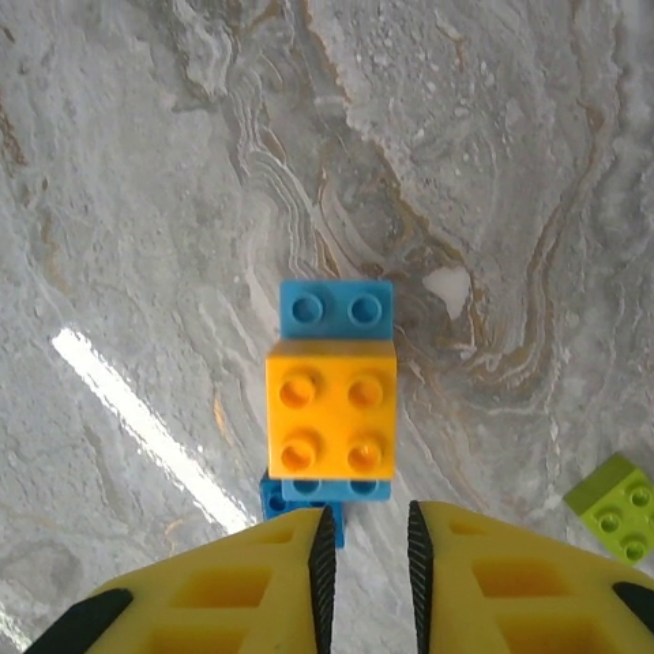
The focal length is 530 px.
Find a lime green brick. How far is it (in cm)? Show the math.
Position in the image: (619, 503)
Opposite edges: (595, 535), (653, 485)
Apparent size = sqrt((653 - 595)^2 + (535 - 485)^2) = 77 px
True size ≈ 3.1 cm
Depth = focal length * true size / apparent size = 530 * 3.1 / 77 = 21.3 cm
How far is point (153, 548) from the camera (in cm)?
23.6
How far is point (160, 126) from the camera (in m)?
0.218
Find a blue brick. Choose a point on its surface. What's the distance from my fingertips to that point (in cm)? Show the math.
Where the fingertips would meet: pixel (371, 529), depth ≈ 9.3 cm
Blue brick: pixel (296, 489), depth ≈ 14.8 cm
Ahead = object depth - fingertip depth = 14.8 - 9.3 = 5.5 cm
Right of the fingertips ≈ -2.0 cm
Down from the fingertips ≈ 1.0 cm
Distance = sqrt(ahead^2 + right^2 + down^2) = sqrt(5.5^2 + (-2.0)^2 + 1.0^2) = 5.9 cm
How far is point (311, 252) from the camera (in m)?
0.223
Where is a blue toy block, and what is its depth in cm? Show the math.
Position in the image: (316, 309)
Opposite edges: (279, 310), (393, 310)
Apparent size = 393 - 279 = 114 px
True size ≈ 3.1 cm
Depth = focal length * true size / apparent size = 530 * 3.1 / 114 = 14.4 cm
